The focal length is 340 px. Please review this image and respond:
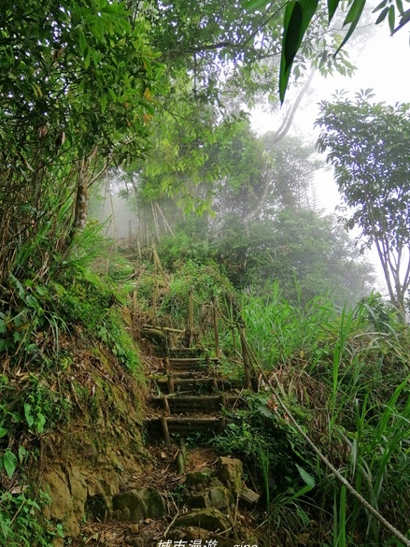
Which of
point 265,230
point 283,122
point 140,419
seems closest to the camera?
point 140,419

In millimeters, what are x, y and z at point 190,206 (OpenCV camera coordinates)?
(-145, -701, 3589)

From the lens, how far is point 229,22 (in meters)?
3.29

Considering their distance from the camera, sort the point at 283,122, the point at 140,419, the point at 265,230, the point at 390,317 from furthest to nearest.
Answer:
the point at 283,122, the point at 265,230, the point at 390,317, the point at 140,419

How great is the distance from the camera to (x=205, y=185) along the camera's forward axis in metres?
11.1

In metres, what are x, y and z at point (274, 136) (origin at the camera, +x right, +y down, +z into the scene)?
(2.55, -5.05, 12.67)

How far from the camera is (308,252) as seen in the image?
892cm

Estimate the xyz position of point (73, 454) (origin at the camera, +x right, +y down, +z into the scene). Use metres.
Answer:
(-0.76, 1.05, 1.99)

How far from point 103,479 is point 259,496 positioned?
0.95 metres

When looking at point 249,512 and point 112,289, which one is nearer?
point 249,512

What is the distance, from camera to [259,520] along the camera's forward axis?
6.46 feet

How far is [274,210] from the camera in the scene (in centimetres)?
1039

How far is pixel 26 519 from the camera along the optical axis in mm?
1567

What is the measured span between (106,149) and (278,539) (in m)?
2.39

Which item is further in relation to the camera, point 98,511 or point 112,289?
point 112,289

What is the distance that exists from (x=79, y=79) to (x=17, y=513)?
201 cm

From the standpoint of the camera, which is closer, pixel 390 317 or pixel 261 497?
pixel 261 497

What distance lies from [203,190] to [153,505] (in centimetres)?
1031

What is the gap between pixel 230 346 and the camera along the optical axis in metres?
4.09

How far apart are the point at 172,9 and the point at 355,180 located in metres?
4.11

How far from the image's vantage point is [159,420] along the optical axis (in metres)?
2.78

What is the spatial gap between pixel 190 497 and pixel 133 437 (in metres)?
0.74

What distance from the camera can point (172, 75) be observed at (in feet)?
11.6
